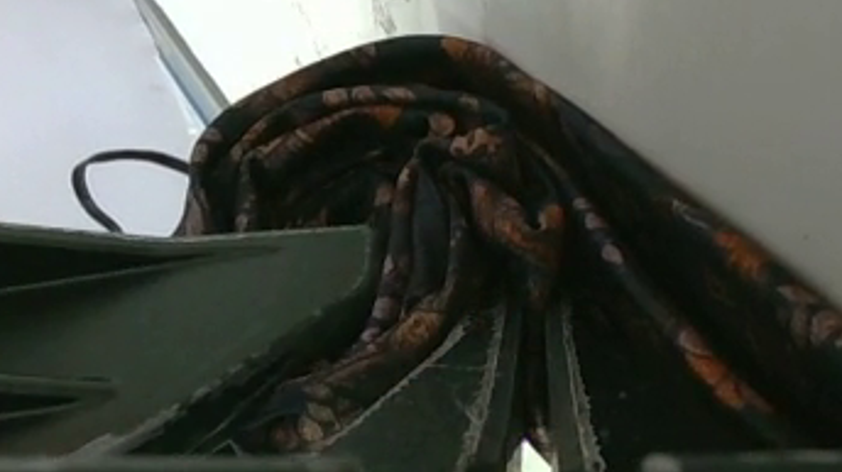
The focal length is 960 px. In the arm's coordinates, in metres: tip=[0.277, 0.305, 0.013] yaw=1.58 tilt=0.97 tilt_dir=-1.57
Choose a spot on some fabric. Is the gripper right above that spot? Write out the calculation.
Fabric: pixel (493, 191)
Going straight down, the gripper lands at: (573, 264)
Gap right in the picture ≈ -0.001 m
Gap up in the picture ≈ 0.027 m
Picture right, in the arm's axes = (cos(yaw), sin(yaw)) = (cos(1.58), sin(1.58)) = (-0.009, 1.000)
Picture up, in the arm's axes = (-sin(yaw), cos(yaw)) = (-1.000, -0.009)
Move = gap right * picture right + gap up * picture up = -0.001 * (-0.009, 1.000) + 0.027 * (-1.000, -0.009) = (-0.027, -0.001) m
Target = tip + move = (0.277, 0.305) + (-0.027, -0.001) = (0.250, 0.304) m
Distance to move = sqrt((-0.027)^2 + (-0.001)^2) = 0.027 m
Lined up (within 0.02 m)? 0.027 >= 0.02, so no
